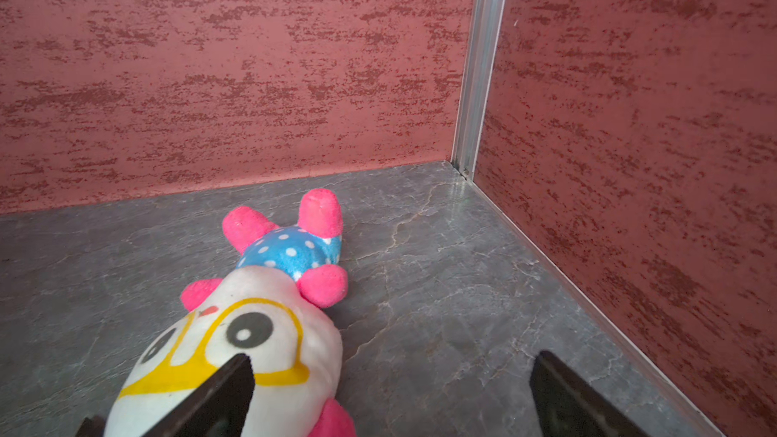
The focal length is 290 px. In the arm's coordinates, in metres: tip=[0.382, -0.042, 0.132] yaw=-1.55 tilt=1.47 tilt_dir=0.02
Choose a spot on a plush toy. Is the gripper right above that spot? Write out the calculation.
Plush toy: at (255, 310)
Going straight down, the gripper lands: below the image
Error right in the image ~ -0.072 m
Error up in the image ~ 0.054 m
Image right, in the arm's axes = (cos(yaw), sin(yaw)) = (cos(-1.55), sin(-1.55)) = (0.021, -1.000)
Image up, in the arm's axes = (-sin(yaw), cos(yaw)) = (1.000, 0.021)
Move = error right * image right + error up * image up = -0.072 * (0.021, -1.000) + 0.054 * (1.000, 0.021) = (0.052, 0.073) m
Goal = tip + move = (0.382, -0.042) + (0.052, 0.073) = (0.434, 0.031) m
Length of the move = sqrt(0.052**2 + 0.073**2) = 0.090 m
Lined up (within 0.02 m)? 0.090 >= 0.02, so no
